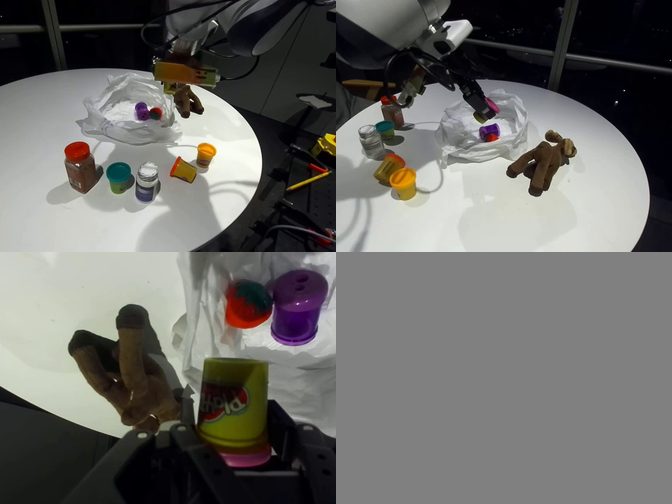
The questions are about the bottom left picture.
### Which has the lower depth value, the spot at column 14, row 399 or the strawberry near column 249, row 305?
That would be the strawberry near column 249, row 305.

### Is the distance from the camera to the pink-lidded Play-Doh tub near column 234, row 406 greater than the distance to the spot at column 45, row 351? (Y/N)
N.

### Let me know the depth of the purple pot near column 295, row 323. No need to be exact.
25 cm from the camera.

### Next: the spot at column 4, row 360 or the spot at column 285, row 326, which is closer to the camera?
The spot at column 285, row 326, I think.

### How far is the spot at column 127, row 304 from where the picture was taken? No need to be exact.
Estimated at 28 cm.

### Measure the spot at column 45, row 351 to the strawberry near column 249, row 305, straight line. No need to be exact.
They're about 27 cm apart.

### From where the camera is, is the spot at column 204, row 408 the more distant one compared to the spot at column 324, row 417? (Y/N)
N.

